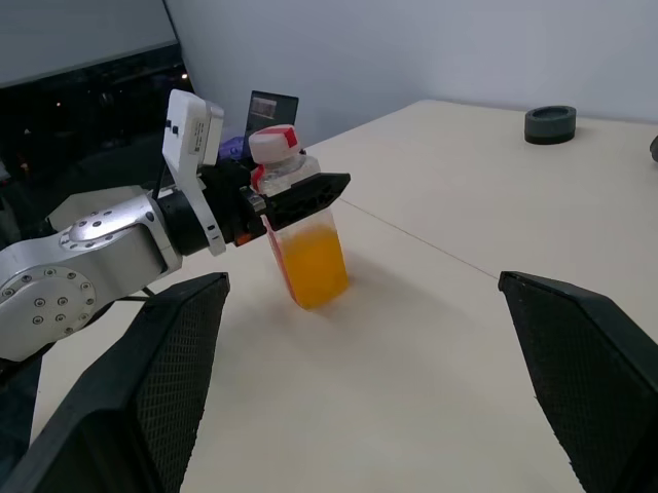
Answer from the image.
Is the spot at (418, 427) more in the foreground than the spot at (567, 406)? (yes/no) No.
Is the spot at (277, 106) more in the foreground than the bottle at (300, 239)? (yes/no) No.
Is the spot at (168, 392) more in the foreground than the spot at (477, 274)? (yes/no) Yes.
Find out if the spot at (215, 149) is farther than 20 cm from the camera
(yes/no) Yes.
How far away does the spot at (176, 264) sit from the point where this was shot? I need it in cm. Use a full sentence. Seen from the camera, the spot at (176, 264) lies at a depth of 28.5 cm.
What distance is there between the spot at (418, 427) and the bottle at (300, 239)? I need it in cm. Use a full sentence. Between the spot at (418, 427) and the bottle at (300, 239), the distance is 16.7 cm.
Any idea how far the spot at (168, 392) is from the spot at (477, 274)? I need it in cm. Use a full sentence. The distance from the spot at (168, 392) to the spot at (477, 274) is 34.9 cm.
